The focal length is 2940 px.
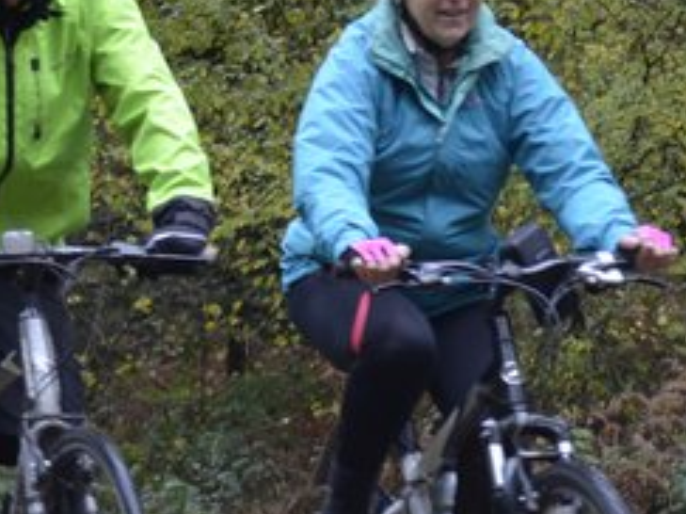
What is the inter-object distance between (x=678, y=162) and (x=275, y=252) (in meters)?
2.23

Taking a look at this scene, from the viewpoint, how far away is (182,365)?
60.0ft

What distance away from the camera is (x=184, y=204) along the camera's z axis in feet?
19.4

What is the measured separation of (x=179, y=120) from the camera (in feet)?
20.3

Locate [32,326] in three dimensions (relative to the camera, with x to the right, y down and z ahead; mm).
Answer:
(-638, 142, 6019)

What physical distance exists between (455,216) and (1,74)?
102 centimetres

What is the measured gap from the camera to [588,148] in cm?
621

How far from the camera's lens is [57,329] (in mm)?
6102

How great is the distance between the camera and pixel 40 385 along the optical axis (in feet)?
19.7

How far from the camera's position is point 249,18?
15546 mm

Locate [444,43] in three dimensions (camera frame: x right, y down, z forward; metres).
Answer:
(0.21, -0.45, 6.21)

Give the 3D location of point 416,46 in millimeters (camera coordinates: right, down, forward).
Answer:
(155, -445, 6229)

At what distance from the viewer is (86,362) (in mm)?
18051

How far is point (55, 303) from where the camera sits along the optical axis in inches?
241
